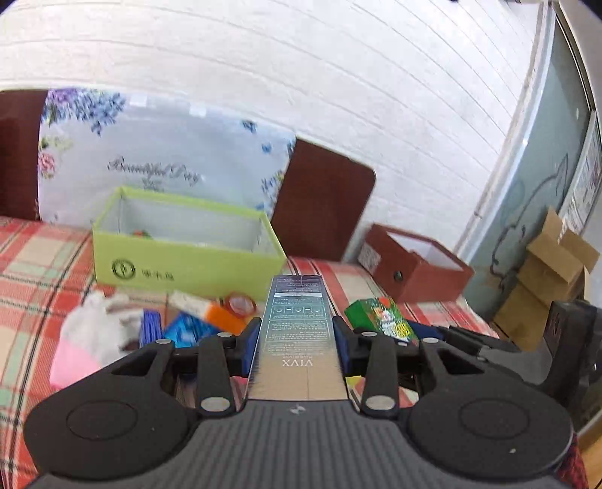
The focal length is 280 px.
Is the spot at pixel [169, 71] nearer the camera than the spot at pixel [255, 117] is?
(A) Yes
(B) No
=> (A)
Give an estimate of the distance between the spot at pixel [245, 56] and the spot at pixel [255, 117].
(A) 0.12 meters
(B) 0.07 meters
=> (A)
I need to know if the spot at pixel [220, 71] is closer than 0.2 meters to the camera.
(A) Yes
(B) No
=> (B)
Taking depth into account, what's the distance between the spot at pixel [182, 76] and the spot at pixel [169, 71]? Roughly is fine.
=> 0.03 meters
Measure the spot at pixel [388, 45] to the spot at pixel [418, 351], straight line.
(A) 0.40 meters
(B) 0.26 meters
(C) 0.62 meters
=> (C)
